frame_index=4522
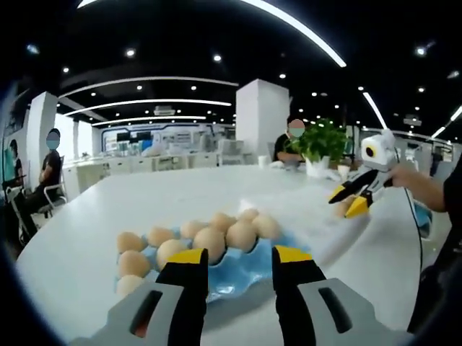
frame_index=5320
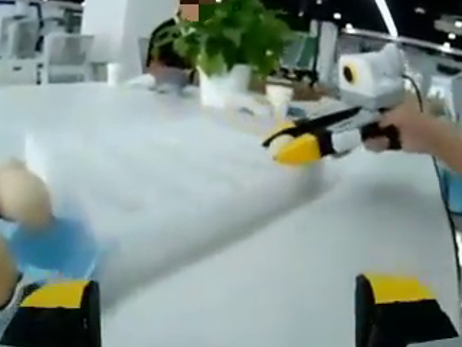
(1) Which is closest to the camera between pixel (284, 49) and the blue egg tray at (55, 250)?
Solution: the blue egg tray at (55, 250)
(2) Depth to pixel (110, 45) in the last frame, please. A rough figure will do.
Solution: 303 centimetres
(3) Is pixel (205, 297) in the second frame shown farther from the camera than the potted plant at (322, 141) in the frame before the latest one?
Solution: no
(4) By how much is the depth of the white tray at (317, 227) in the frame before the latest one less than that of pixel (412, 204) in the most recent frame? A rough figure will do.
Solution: 13 centimetres
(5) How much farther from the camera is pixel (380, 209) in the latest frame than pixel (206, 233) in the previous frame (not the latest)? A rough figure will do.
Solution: 16 centimetres
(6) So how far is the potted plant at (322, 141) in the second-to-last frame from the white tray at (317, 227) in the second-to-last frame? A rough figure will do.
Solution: 61 centimetres
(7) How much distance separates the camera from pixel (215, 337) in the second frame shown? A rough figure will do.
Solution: 15 centimetres
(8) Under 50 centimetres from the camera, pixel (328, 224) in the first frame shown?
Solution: yes
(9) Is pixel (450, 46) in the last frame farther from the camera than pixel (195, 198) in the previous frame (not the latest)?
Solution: yes
